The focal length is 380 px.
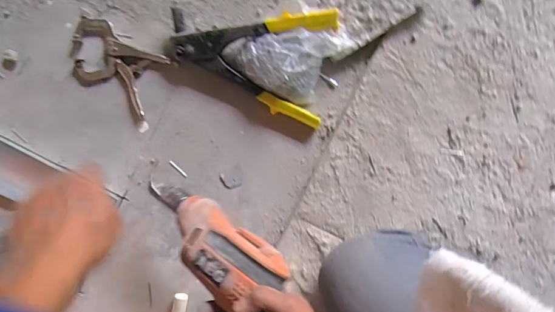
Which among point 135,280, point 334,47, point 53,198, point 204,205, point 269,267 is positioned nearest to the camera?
point 53,198

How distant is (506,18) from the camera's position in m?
0.55

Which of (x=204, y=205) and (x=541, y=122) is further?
(x=541, y=122)

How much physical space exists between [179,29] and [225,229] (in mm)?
314

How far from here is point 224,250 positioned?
16.65 inches

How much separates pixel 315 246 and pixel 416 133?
0.735 ft

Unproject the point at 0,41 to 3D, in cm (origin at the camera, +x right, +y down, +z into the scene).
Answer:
(-44.3, -18.3, 61.5)

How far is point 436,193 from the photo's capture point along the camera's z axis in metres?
0.56

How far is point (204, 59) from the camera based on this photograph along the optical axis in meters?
0.57

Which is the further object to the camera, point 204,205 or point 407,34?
point 407,34

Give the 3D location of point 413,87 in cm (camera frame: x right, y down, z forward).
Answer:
(19.9, -10.0, 56.2)

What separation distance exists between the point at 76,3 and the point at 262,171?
1.296 feet

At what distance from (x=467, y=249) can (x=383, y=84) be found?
0.27 meters

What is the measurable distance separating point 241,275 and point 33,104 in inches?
17.97

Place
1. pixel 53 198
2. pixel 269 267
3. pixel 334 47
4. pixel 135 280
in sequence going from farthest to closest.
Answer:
1. pixel 135 280
2. pixel 334 47
3. pixel 269 267
4. pixel 53 198

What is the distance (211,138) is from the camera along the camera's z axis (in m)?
0.59

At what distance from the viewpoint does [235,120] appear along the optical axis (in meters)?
0.59

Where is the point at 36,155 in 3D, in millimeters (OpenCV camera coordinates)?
(-385, 0, 612)

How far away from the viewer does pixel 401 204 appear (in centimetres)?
56.6

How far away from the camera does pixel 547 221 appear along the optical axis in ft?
1.83

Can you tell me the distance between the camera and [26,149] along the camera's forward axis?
0.61 metres

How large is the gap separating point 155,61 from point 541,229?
627mm
